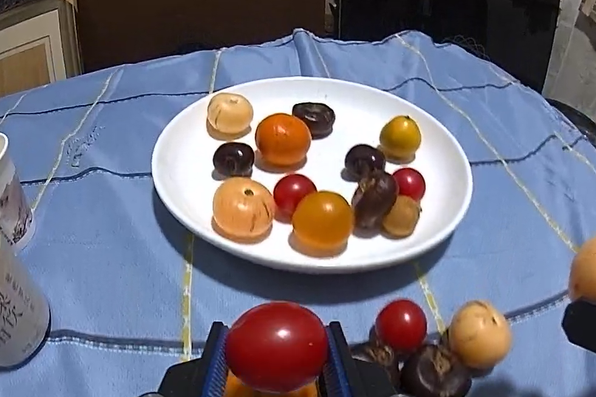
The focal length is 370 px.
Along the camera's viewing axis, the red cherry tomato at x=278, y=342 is 10.2 cm out.
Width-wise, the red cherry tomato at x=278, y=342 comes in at 3.0 cm.
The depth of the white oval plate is 28.7 cm.
